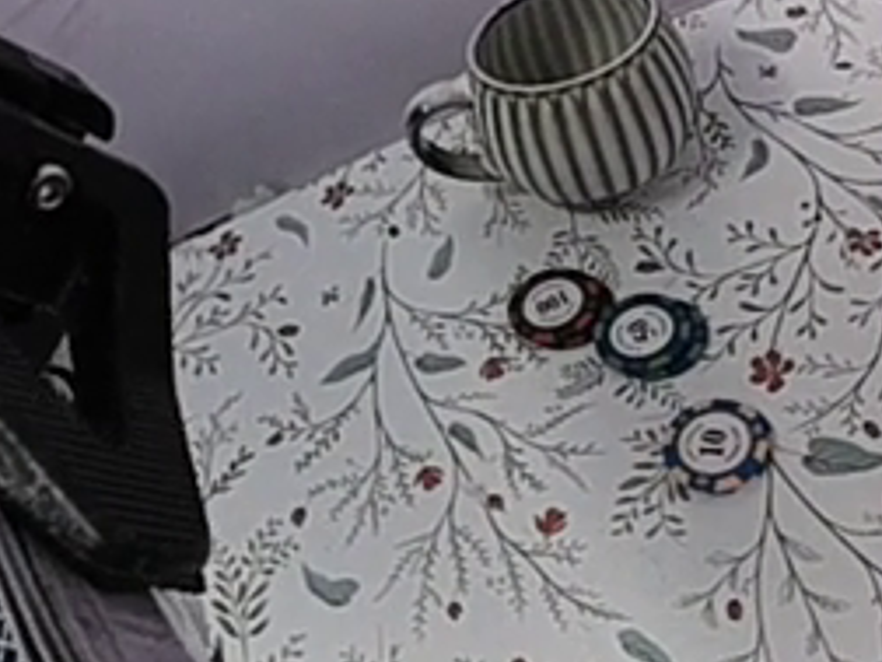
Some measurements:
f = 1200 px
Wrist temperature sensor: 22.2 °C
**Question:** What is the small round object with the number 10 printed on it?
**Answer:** A poker chip

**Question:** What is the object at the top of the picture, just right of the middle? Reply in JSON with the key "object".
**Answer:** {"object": "mug"}

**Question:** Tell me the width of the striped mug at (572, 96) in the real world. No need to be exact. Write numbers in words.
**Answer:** twelve centimetres

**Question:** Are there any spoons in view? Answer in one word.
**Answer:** No

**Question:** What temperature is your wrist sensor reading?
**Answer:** 22.2 °C

